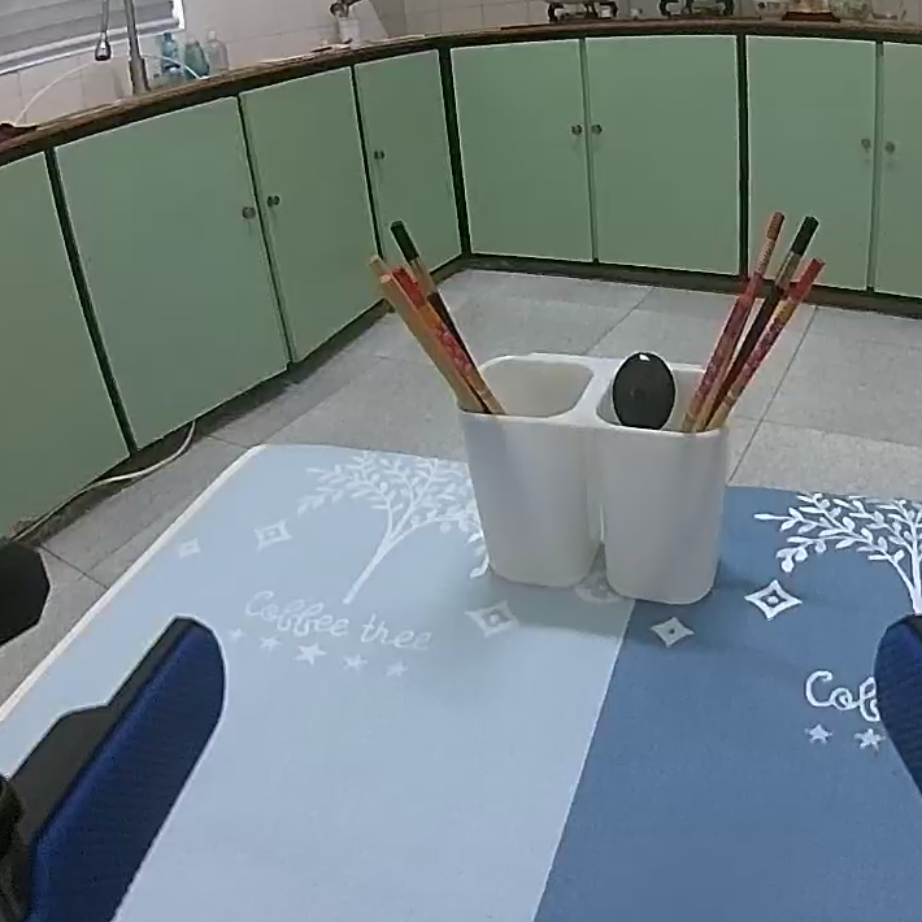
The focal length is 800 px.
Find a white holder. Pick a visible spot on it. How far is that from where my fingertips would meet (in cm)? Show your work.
Where the fingertips would meet: pixel (558, 625), depth: about 12.9 cm
White holder: pixel (565, 479), depth: about 43.2 cm
Ahead = object depth - fingertip depth = 43.2 - 12.9 = 30.3 cm
Right of the fingertips: about 0.6 cm
Down from the fingertips: about 0.4 cm
Distance = sqrt(ahead^2 + right^2 + down^2) = sqrt(30.3^2 + 0.6^2 + 0.4^2) = 30.3 cm
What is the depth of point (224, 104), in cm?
157.4
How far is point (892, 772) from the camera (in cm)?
32.9
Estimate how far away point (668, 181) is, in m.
2.171
